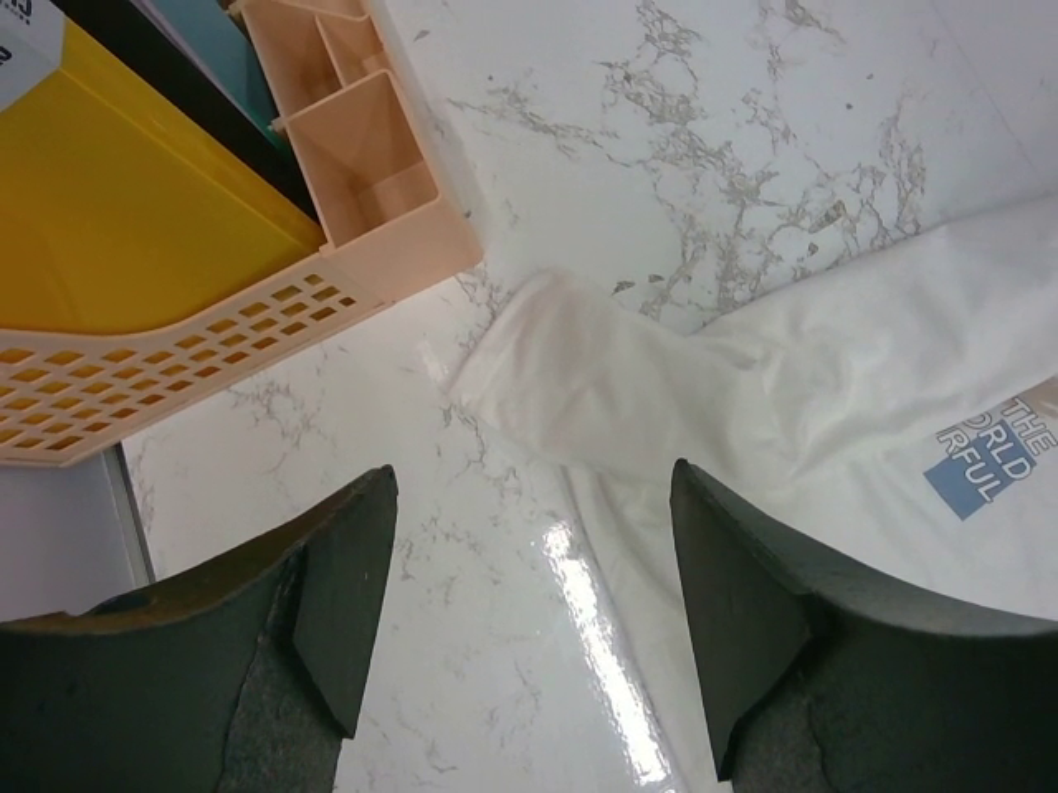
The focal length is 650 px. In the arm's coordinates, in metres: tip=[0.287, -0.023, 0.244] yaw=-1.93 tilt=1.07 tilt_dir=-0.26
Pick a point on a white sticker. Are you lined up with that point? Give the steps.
White sticker: pixel (35, 53)
Where the gripper would land if it went straight down: (612, 504)
Error right in the image ≈ -0.146 m
Error up in the image ≈ 0.126 m
Image right, in the arm's axes = (cos(yaw), sin(yaw)) = (cos(-1.93), sin(-1.93)) = (-0.352, -0.936)
Image up, in the arm's axes = (-sin(yaw), cos(yaw)) = (0.936, -0.352)
Move = error right × image right + error up × image up = -0.146 × (-0.352, -0.936) + 0.126 × (0.936, -0.352) = (0.169, 0.092) m
Target = tip + move = (0.287, -0.023) + (0.169, 0.092) = (0.456, 0.069) m
Distance to move = √(0.169² + 0.092²) = 0.192 m
Lined up (within 0.02 m)? 0.192 ≥ 0.02, so no
